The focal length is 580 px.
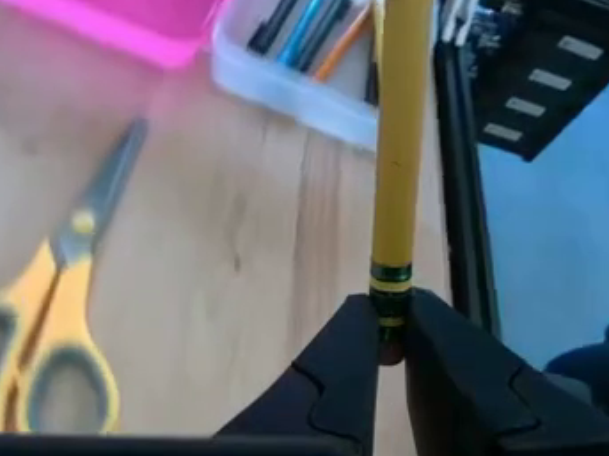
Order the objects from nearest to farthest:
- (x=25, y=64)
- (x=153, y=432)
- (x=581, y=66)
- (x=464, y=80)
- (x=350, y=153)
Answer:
(x=153, y=432) < (x=25, y=64) < (x=350, y=153) < (x=464, y=80) < (x=581, y=66)

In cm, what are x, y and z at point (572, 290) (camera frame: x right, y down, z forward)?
(61.3, 14.2, 130.7)

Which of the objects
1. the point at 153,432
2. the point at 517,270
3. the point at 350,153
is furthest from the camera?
the point at 517,270

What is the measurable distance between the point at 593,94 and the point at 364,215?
37.7 cm

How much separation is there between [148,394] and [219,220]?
0.098 meters

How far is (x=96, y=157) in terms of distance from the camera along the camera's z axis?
0.305m

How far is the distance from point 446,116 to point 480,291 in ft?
0.455

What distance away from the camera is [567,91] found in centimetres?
58.5

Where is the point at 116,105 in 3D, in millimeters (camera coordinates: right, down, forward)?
(-107, -70, 327)

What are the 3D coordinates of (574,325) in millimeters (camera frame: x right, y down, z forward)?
(592, 214, 1254)

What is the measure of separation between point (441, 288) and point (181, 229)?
15.1 cm

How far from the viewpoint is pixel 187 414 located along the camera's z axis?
25.1 centimetres

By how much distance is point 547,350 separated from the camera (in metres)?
1.196

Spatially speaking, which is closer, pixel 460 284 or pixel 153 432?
pixel 153 432

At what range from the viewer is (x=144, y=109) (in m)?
0.332

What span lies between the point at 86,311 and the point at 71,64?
15.5cm

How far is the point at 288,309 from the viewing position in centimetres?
29.5

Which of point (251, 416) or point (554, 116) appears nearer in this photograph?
point (251, 416)

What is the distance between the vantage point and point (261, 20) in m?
0.392

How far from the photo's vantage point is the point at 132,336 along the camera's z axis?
261 mm

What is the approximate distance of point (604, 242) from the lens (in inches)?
56.46

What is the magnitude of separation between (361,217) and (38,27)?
223mm

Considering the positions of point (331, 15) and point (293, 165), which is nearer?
point (293, 165)
